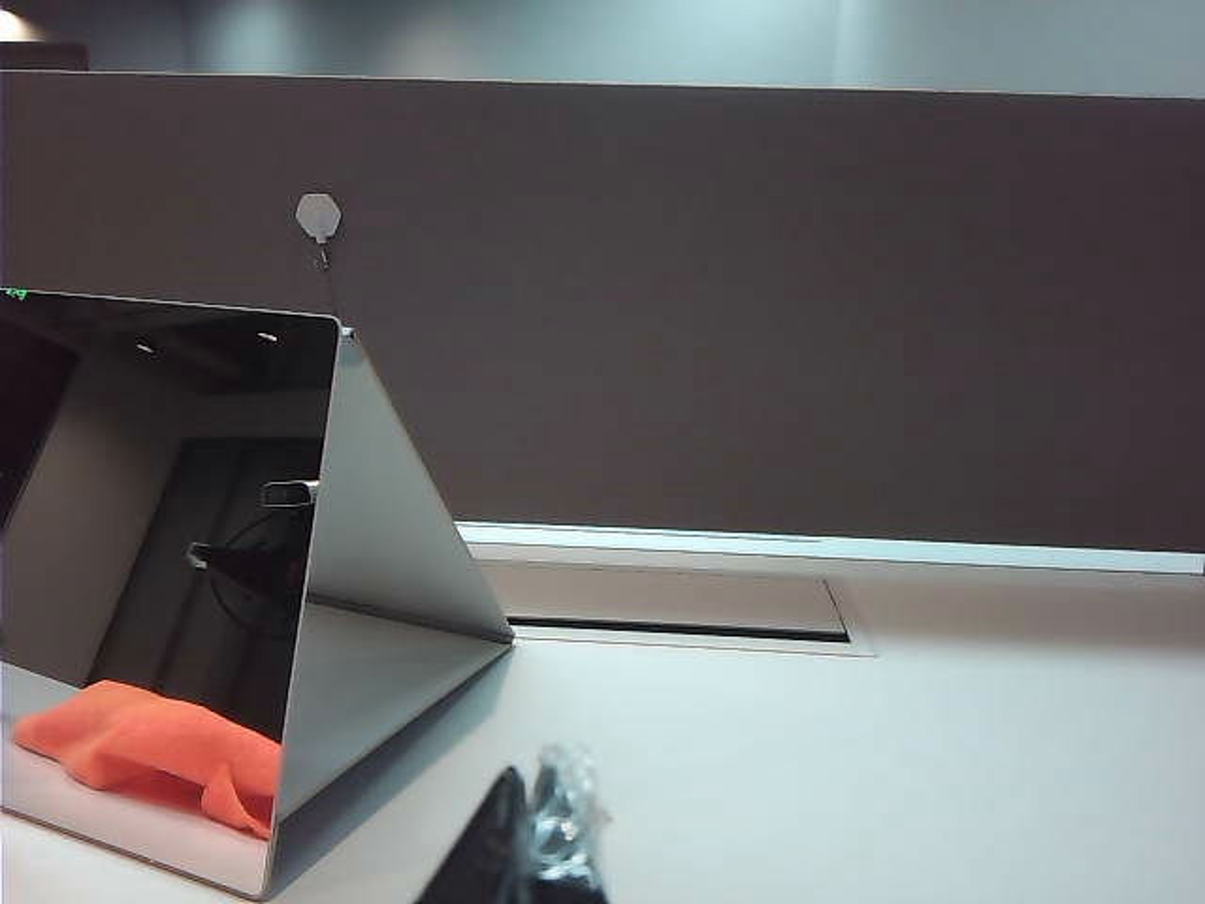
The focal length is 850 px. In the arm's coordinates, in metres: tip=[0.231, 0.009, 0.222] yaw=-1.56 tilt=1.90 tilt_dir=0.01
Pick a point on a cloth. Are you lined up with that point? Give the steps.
Cloth: pixel (123, 739)
Where the gripper would land, going straight down: below the picture
Error right in the picture ≈ -0.191 m
Error up in the picture ≈ 0.226 m
Picture right, in the arm's axes = (cos(yaw), sin(yaw)) = (cos(-1.56), sin(-1.56)) = (0.011, -1.000)
Picture up, in the arm's axes = (-sin(yaw), cos(yaw)) = (1.000, 0.011)
Move = error right × picture right + error up × picture up = -0.191 × (0.011, -1.000) + 0.226 × (1.000, 0.011) = (0.224, 0.193) m
Target = tip + move = (0.231, 0.009) + (0.224, 0.193) = (0.455, 0.202) m
Length of the move = √(0.224² + 0.193²) = 0.296 m
Lined up (within 0.02 m)? 0.296 ≥ 0.02, so no
